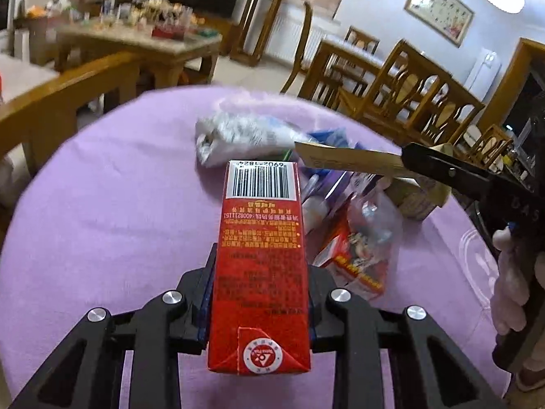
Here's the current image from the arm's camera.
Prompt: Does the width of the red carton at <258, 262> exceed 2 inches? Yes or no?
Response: No

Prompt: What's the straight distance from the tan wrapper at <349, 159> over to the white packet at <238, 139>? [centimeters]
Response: The distance is about 10.1 centimeters.

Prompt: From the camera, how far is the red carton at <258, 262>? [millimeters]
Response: Around 87 millimeters.

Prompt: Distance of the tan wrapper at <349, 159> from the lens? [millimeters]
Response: Close to 168 millimeters.

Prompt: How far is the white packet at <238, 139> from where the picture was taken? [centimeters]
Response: 22.4 centimeters from the camera.

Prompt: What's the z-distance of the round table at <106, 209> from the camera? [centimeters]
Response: 16.0 centimeters, roughly.

